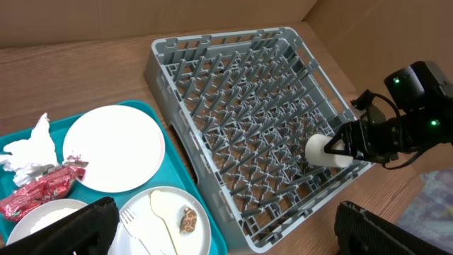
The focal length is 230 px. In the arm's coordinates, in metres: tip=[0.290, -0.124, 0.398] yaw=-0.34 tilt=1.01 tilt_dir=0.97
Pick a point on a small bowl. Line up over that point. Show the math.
Small bowl: at (23, 229)
Going straight down, the gripper lands at: (141, 242)
Error right in the image ≈ -0.176 m
Error up in the image ≈ 0.013 m
Image right, in the arm's axes = (cos(yaw), sin(yaw)) = (cos(-0.34), sin(-0.34)) = (0.943, -0.333)
Image up, in the arm's axes = (-sin(yaw), cos(yaw)) = (0.333, 0.943)
Move = error right × image right + error up × image up = -0.176 × (0.943, -0.333) + 0.013 × (0.333, 0.943) = (-0.162, 0.071) m
Goal = tip + move = (0.290, -0.124) + (-0.162, 0.071) = (0.128, -0.053) m
Distance to move = √((-0.162)² + 0.071²) = 0.177 m
Already lined up (within 0.02 m)? 0.177 ≥ 0.02, so no
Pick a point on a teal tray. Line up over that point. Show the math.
Teal tray: at (172, 176)
Going straight down, the gripper lands at: (141, 242)
Error right in the image ≈ 0.041 m
Error up in the image ≈ 0.131 m
Image right, in the arm's axes = (cos(yaw), sin(yaw)) = (cos(-0.34), sin(-0.34)) = (0.943, -0.333)
Image up, in the arm's axes = (-sin(yaw), cos(yaw)) = (0.333, 0.943)
Move = error right × image right + error up × image up = 0.041 × (0.943, -0.333) + 0.131 × (0.333, 0.943) = (0.082, 0.110) m
Goal = tip + move = (0.290, -0.124) + (0.082, 0.110) = (0.372, -0.014) m
Distance to move = √(0.082² + 0.110²) = 0.137 m
Already lined up (within 0.02 m)? 0.137 ≥ 0.02, so no
